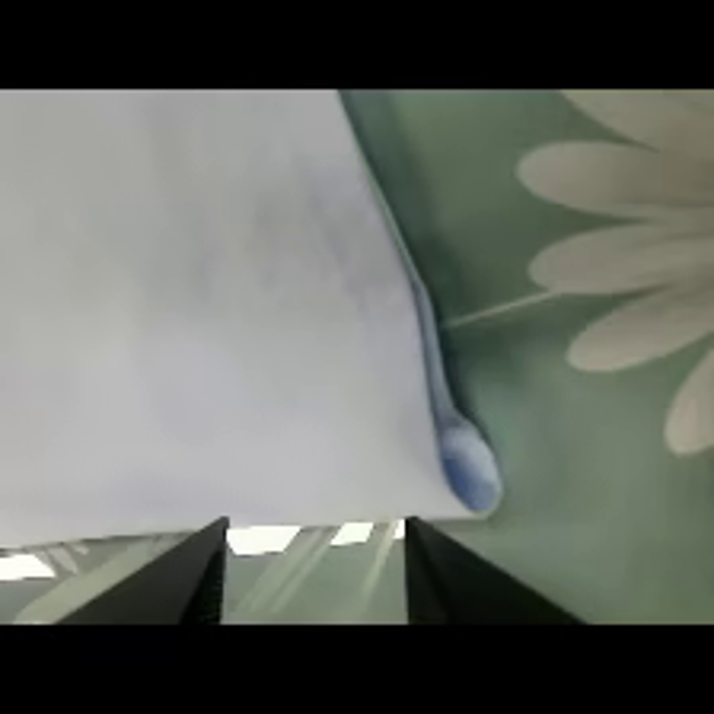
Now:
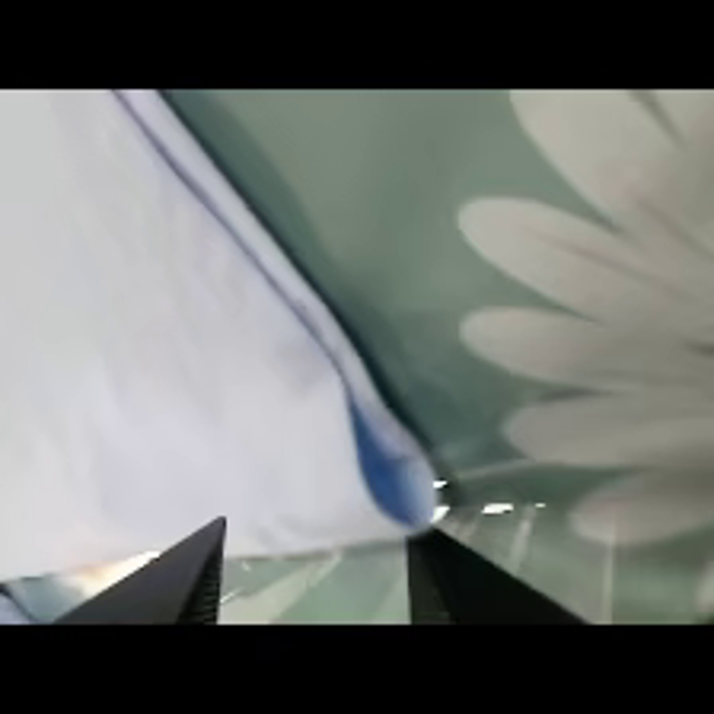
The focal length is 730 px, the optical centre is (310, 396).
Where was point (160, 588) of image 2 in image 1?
on the gripper
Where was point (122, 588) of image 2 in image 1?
on the gripper
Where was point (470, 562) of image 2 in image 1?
on the gripper
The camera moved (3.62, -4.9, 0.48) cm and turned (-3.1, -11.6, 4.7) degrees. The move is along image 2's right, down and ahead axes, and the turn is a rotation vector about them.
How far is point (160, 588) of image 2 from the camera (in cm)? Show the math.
Match in image 1: it moves with the camera, so can't triangulate
Depth by eye ≈ 14.5 cm
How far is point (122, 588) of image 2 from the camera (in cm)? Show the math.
Match in image 1: it moves with the camera, so can't triangulate
Depth by eye ≈ 14.5 cm
